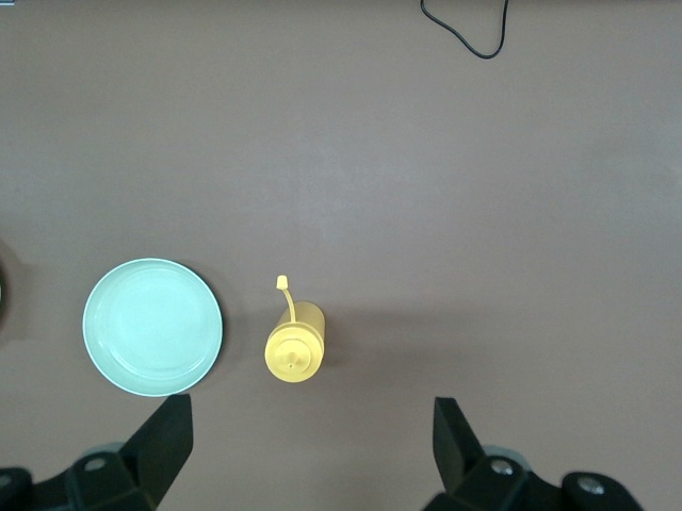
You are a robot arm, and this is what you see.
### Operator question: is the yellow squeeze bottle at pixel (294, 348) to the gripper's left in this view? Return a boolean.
true

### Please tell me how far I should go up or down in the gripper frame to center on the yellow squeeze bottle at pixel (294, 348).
6.6 cm down

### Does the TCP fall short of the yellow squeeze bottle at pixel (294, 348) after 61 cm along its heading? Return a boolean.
false

